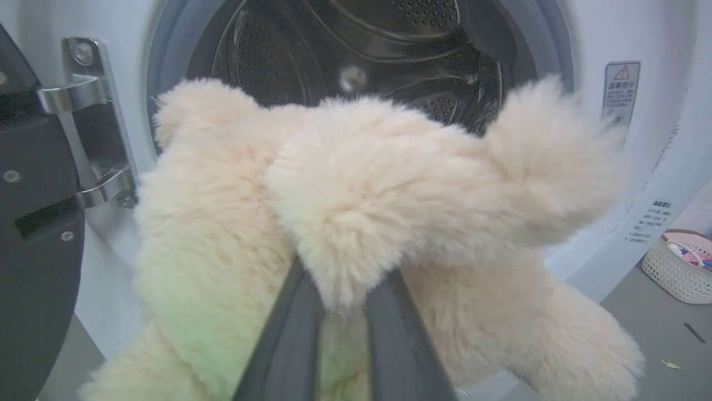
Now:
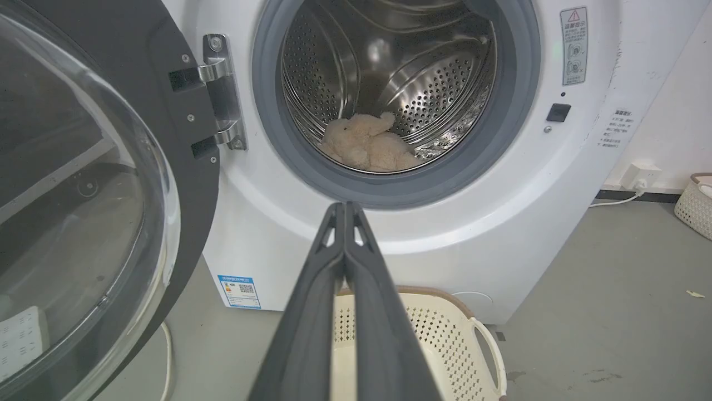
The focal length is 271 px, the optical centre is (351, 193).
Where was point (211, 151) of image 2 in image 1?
[63, 223]
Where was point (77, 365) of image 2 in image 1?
out of view
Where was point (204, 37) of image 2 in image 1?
[65, 41]
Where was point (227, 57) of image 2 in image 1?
[101, 76]
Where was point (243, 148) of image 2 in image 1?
[134, 205]
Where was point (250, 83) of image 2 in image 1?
[143, 117]
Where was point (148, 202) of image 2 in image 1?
out of view
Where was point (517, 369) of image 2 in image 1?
out of view
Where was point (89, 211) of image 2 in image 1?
out of view
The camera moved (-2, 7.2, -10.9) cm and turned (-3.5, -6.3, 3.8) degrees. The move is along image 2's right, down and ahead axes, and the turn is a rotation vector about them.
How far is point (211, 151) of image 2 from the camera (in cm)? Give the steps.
In image 1: (63, 223)
Lens distortion: too large to triangulate
Estimated depth ≈ 32.3 cm
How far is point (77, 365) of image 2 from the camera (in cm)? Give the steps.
In image 1: out of view, so can't triangulate
Estimated depth ≈ 22.1 cm
